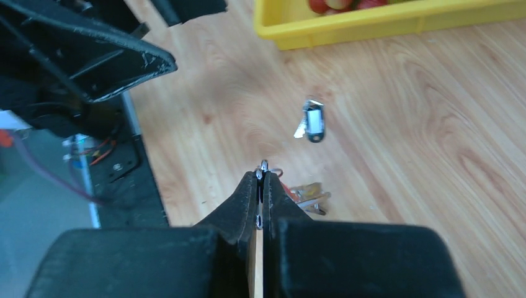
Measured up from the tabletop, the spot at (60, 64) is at 22 cm.
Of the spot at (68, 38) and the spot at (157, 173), the spot at (157, 173) is lower.
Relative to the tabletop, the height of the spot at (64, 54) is 22 cm.
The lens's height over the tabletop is 33 cm.
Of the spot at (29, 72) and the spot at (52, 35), the spot at (52, 35) is higher.
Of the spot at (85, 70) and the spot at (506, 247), the spot at (506, 247) is lower.
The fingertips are 19 cm off the tabletop.
